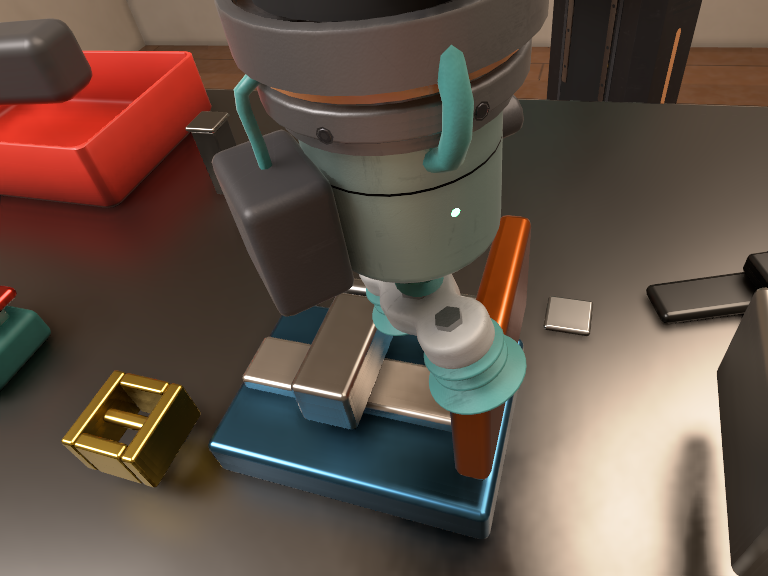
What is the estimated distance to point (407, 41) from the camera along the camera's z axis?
0.096 m

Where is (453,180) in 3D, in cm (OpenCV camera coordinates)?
(1.6, -2.5, 13.0)

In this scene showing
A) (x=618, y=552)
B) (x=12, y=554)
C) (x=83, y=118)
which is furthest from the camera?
(x=83, y=118)

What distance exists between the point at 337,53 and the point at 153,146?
1.521ft

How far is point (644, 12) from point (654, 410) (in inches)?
27.44

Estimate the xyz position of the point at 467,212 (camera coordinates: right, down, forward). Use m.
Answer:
(0.021, -0.019, 0.139)

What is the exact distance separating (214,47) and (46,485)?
2911 mm

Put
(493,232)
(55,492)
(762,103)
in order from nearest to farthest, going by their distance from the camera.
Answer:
1. (493,232)
2. (55,492)
3. (762,103)

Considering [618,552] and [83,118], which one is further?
[83,118]

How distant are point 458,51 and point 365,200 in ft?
0.142

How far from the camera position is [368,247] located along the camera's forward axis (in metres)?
0.144

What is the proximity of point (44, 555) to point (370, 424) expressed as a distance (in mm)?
172

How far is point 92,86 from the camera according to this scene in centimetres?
61.2

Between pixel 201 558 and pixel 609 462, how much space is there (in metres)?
0.198

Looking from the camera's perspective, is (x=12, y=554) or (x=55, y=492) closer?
(x=12, y=554)

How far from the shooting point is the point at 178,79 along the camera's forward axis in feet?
1.726

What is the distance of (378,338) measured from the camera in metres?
0.270

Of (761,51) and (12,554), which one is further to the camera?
(761,51)

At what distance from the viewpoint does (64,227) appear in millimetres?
471

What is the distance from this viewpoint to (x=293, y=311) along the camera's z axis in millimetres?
146

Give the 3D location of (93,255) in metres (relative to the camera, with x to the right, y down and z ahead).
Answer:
(-0.225, -0.025, 0.439)

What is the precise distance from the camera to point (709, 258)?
35.2 cm

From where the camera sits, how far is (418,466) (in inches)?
10.02
